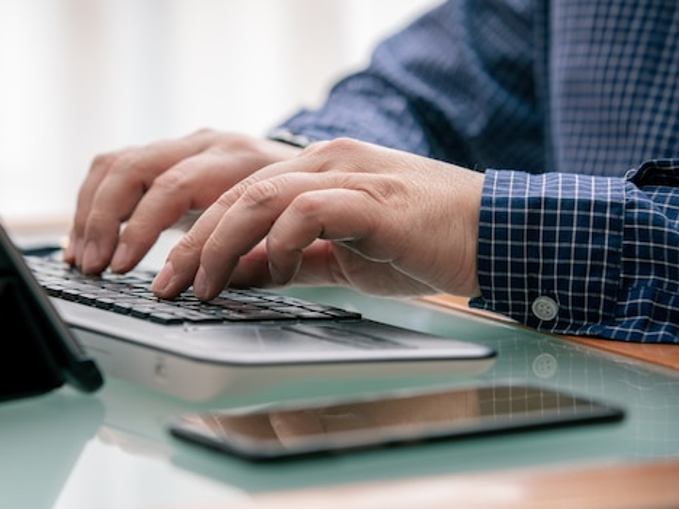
Measure longest side of the smartphone. Roughly is fine.
151 mm end to end.
the depth at the smartphone? Roughly is fine.
Depth: 670 mm.
How wide do my fingers need to spread to hold the shirt cuff at pixel column 552, row 250? Roughly is fine.
I'd put it at 67 mm.
